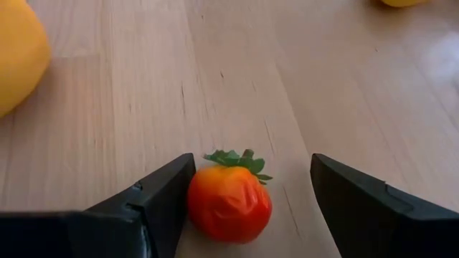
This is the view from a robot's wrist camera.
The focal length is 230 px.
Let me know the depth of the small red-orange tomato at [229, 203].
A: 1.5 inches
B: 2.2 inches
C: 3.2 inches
C: 3.2 inches
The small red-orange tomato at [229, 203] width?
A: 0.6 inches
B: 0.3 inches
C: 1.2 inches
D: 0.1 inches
C: 1.2 inches
